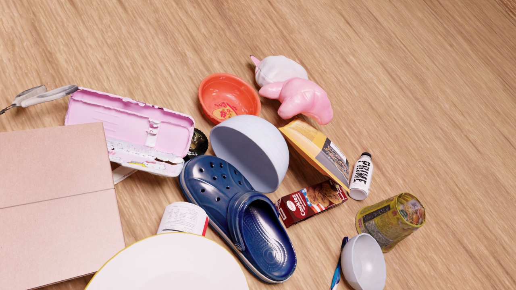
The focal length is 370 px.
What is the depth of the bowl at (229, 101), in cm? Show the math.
Edges: (198, 97), (259, 98)
Actual span ≈ 12.2 cm
Apparent span = √((259 − 198)² + (98 − 97)²) = 61 px
Distance from the camera = focal length × actual span ÷ apparent span = 370 × 12.2 ÷ 61 = 74.0 cm
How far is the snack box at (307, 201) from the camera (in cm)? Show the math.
Edges: (279, 214), (341, 187)
Actual span ≈ 12.9 cm
Apparent span = √((341 − 279)² + (214 − 187)²) = 68 px
Distance from the camera = focal length × actual span ÷ apparent span = 370 × 12.9 ÷ 68 = 70.2 cm
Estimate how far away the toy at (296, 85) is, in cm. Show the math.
Edges: (264, 58), (324, 124)
Actual span ≈ 19.1 cm
Apparent span = √((324 − 264)² + (124 − 58)²) = 89 px
Distance from the camera = focal length × actual span ÷ apparent span = 370 × 19.1 ÷ 89 = 79.4 cm
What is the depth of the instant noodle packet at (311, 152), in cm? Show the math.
Edges: (284, 126), (349, 191)
Actual span ≈ 18.1 cm
Apparent span = √((349 − 284)² + (191 − 126)²) = 92 px
Distance from the camera = focal length × actual span ÷ apparent span = 370 × 18.1 ÷ 92 = 72.8 cm
